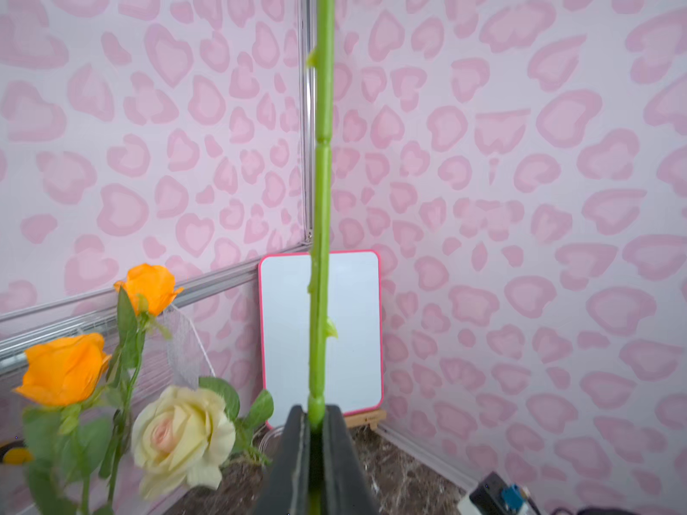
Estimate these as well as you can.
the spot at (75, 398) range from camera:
23.3 cm
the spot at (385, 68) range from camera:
57.6 cm
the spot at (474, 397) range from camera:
63.9 cm
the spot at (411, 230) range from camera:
62.7 cm
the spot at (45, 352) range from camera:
22.2 cm
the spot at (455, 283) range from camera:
60.6 cm
